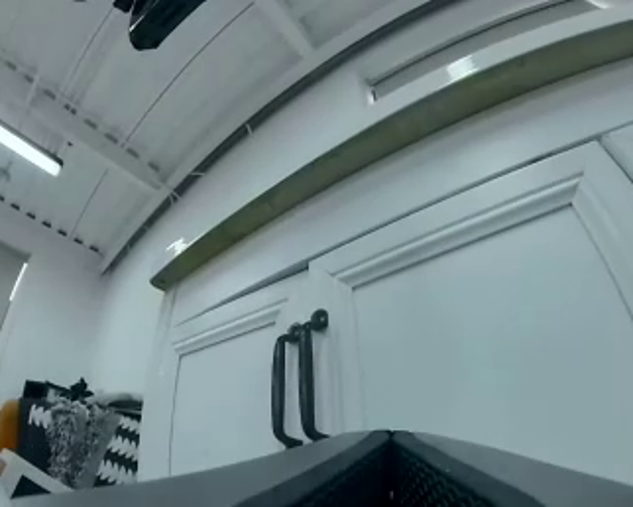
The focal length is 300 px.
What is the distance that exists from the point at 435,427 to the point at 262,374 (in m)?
0.181

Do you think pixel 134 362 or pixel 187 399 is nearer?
pixel 187 399

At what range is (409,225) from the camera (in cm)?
24.6

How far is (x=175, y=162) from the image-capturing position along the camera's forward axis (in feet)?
9.187

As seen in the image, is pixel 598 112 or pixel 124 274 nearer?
pixel 598 112

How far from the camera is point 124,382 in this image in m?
2.004

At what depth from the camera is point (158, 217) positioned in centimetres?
317.6

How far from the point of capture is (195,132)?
8.455 ft

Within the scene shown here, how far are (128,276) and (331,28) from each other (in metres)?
2.967

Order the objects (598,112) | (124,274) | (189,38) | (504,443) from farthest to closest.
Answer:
1. (124,274)
2. (189,38)
3. (598,112)
4. (504,443)

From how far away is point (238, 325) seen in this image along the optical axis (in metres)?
0.344

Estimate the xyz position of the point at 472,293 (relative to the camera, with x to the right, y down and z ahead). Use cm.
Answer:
(10.8, 2.8, 18.6)

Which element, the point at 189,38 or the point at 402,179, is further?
the point at 189,38

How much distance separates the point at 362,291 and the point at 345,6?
2.297 metres

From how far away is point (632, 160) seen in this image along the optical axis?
135 millimetres

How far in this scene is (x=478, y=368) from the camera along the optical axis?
0.159 meters

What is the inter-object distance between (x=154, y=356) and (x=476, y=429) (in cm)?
47.8

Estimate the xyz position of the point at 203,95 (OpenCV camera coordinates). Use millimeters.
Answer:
(-945, -1262, 2306)

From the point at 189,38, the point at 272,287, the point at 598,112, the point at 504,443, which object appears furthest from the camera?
the point at 189,38

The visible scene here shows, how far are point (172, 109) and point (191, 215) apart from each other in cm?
91.9

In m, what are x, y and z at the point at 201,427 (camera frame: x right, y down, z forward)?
(-0.141, 0.194, 0.313)

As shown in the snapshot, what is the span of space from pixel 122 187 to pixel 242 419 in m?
3.472

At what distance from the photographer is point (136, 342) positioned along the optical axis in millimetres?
2101
